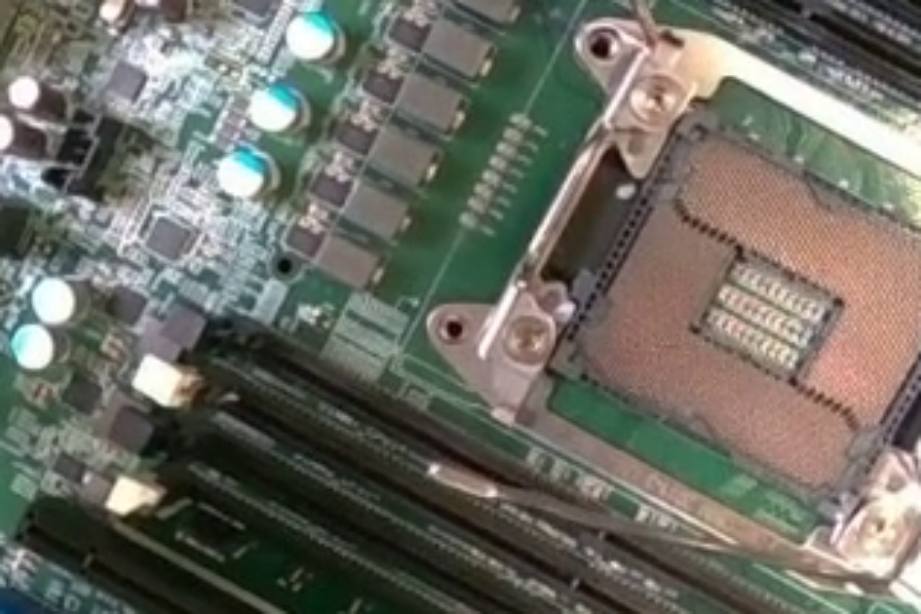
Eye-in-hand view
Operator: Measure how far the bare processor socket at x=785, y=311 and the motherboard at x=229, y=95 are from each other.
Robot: 10.7 centimetres
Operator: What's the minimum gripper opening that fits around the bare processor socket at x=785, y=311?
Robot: 5.8 centimetres
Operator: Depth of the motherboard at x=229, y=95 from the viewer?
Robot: 20.8 centimetres
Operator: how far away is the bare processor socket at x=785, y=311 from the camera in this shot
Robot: 20.3 centimetres
